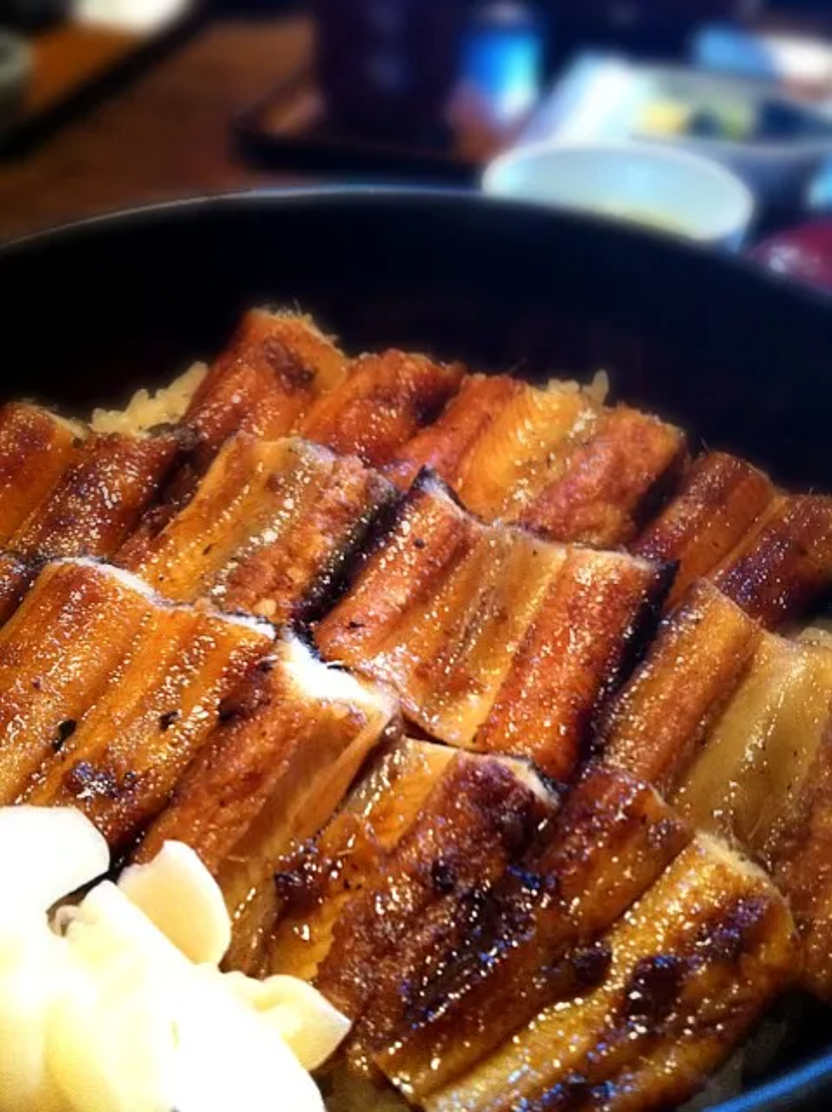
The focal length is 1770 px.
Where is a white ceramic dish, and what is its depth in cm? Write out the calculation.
Location: (629, 188)
Endpoints: (494, 164), (751, 209)
Size in pixels = sqrt((751 - 494)^2 + (209 - 164)^2) = 261 px
Actual size ≈ 10.1 cm
Depth = focal length * actual size / size in pixels = 1770 * 10.1 / 261 = 68.5 cm
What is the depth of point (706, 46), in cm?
88.5
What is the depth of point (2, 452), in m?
0.475
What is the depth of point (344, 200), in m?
0.530
